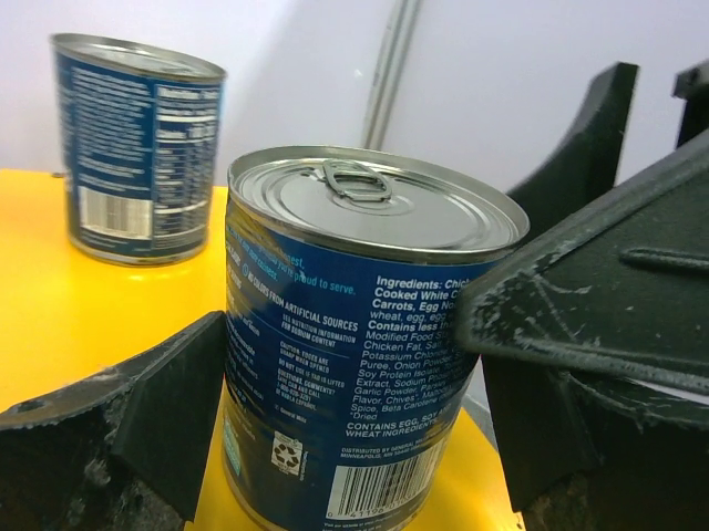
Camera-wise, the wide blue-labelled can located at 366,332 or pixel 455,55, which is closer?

The wide blue-labelled can located at 366,332

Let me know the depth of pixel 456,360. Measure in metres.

0.11 m

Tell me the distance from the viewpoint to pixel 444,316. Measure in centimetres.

10 cm

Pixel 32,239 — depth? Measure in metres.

0.25 m

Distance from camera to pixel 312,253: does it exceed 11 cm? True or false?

False

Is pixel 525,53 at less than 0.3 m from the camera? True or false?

False

